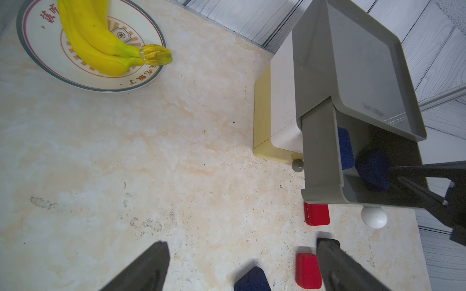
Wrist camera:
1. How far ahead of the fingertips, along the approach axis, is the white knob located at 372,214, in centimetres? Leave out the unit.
9.6
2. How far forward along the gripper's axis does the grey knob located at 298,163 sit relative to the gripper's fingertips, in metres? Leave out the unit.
0.250
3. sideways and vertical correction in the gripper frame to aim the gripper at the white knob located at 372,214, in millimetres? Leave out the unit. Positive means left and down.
-177, 75
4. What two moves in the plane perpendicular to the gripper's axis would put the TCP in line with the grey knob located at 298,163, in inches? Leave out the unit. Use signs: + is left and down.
-5.2, 3.6
